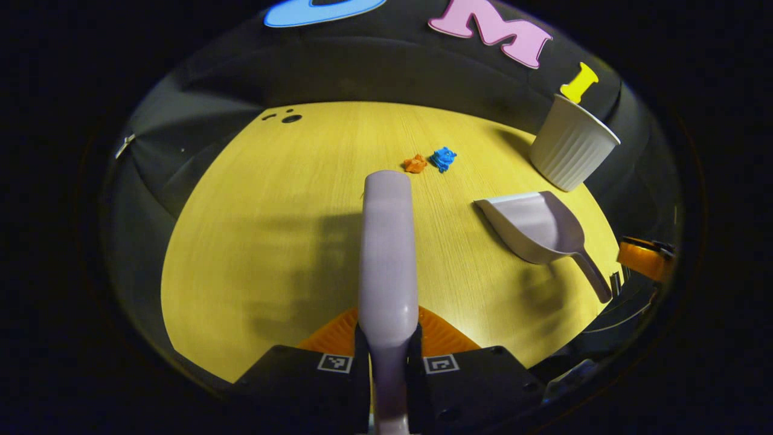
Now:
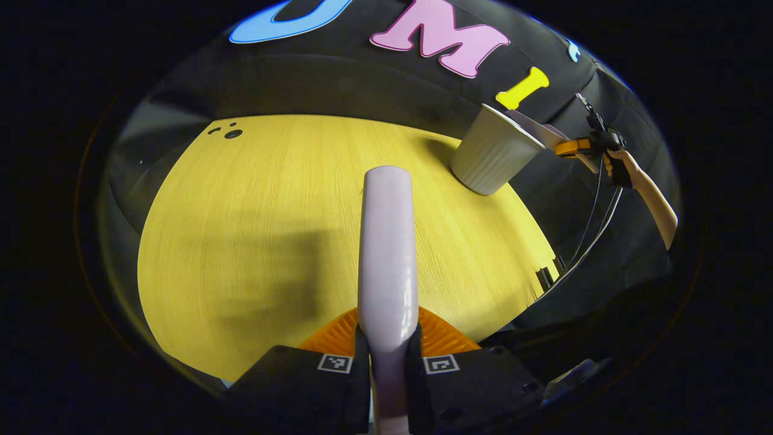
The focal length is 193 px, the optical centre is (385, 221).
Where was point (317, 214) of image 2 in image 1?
hidden
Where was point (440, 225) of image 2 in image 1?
hidden
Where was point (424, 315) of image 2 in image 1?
on the gripper
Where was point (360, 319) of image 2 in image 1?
on the gripper
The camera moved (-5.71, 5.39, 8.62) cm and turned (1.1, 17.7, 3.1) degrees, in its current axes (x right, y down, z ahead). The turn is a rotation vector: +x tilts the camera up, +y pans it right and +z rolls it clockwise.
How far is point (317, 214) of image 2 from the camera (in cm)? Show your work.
Same point in image 1: hidden, so can't triangulate
Depth ≈ 28.5 cm
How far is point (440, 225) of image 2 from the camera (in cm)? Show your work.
Same point in image 1: hidden, so can't triangulate
Depth ≈ 35.7 cm
